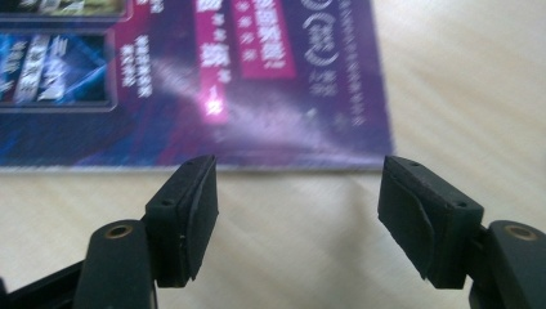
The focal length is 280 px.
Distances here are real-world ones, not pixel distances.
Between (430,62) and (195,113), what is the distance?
117 mm

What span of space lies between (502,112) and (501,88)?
13 millimetres

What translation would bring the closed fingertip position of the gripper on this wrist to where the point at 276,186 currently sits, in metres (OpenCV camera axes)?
(-0.007, 0.007, 0.007)

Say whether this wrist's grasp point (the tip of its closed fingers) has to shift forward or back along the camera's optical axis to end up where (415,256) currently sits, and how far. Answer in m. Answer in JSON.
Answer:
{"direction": "back", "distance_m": 0.037}

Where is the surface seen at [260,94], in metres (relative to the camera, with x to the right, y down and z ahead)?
(-0.005, -0.026, 0.124)

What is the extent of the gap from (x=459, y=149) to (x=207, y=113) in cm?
11.3

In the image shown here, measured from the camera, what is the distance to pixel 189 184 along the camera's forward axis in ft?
0.239

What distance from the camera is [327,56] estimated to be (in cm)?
13.1

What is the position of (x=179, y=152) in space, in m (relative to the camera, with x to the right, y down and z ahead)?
(-0.038, -0.001, 0.115)

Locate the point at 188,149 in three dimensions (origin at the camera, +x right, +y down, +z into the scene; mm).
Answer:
(-35, -2, 116)

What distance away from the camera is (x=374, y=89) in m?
0.130

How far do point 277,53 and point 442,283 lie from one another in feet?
0.354

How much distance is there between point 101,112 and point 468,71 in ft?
0.566

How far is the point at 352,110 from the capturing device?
0.126 metres

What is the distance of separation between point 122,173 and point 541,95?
19.5 cm

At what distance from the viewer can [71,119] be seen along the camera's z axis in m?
0.118

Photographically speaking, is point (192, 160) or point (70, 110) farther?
point (70, 110)

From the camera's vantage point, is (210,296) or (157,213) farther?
(210,296)

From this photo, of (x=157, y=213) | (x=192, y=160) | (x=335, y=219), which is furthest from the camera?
(x=335, y=219)

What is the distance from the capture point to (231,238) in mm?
112

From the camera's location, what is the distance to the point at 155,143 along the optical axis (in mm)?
115

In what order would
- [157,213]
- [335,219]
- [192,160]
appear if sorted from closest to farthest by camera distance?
[157,213]
[192,160]
[335,219]

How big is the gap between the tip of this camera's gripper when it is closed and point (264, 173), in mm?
15

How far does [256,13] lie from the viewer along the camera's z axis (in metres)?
0.136

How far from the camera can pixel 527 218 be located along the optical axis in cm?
11.7

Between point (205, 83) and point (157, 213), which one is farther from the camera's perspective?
point (205, 83)

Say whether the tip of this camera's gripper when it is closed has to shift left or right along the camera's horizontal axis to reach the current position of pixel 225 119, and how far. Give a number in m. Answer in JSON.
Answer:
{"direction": "left", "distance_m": 0.029}
